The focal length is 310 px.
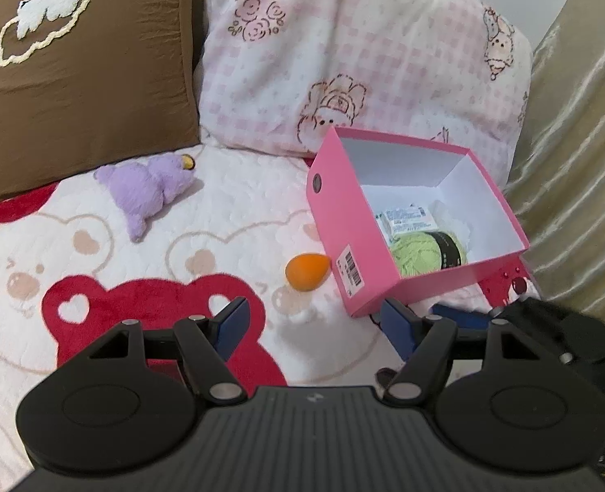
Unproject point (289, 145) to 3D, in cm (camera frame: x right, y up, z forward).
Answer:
(-2.0, 14.7, 42.9)

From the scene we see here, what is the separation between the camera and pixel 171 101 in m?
0.33

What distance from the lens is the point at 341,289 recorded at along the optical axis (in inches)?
14.29

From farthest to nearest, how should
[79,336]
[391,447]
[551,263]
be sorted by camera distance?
[551,263]
[79,336]
[391,447]

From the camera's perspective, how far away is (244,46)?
332 mm

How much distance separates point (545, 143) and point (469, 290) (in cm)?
64.1

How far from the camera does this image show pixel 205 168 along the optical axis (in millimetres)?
400

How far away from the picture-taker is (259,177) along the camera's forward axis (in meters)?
0.42

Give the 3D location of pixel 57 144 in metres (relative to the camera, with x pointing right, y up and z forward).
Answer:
(-0.306, 0.120, 0.271)

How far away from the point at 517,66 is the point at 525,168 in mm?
452

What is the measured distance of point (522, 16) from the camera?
49.1 centimetres

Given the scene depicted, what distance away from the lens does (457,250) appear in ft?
1.20

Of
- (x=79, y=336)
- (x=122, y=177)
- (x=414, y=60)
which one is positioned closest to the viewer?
(x=79, y=336)

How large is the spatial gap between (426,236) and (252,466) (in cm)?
35.5

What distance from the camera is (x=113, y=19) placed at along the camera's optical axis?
22.4 centimetres

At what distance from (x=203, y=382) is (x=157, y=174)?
1.055ft

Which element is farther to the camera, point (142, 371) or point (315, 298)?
point (315, 298)

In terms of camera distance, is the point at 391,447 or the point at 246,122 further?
the point at 246,122

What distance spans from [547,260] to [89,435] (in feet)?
3.23

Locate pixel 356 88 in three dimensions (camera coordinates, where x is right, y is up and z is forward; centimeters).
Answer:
(7.9, 23.3, 40.5)

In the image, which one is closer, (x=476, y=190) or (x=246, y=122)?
(x=246, y=122)

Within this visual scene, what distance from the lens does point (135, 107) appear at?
311 mm

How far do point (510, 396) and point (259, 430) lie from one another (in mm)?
55
